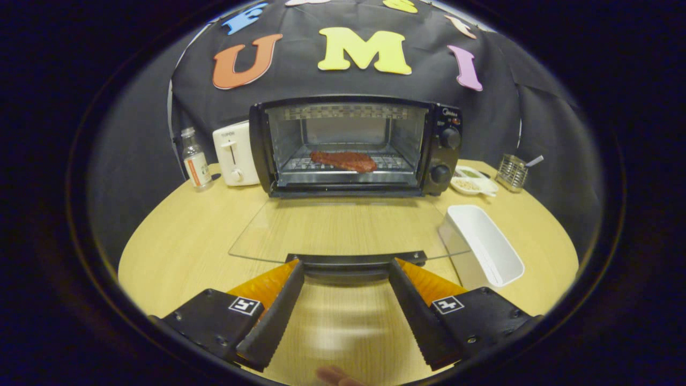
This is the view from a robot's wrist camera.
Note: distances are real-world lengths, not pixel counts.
Between pixel (412,325) and pixel (220,206), how far is it? Answer: ~37.8 centimetres
Say which is more distant from the camera: pixel (360,275) or pixel (401,75). Answer: Pixel (401,75)
Need depth of pixel (400,133) from the camera. Answer: ~35.0 centimetres
Could you estimate how far pixel (220,206) is from the camera? Answer: ~29.1 centimetres
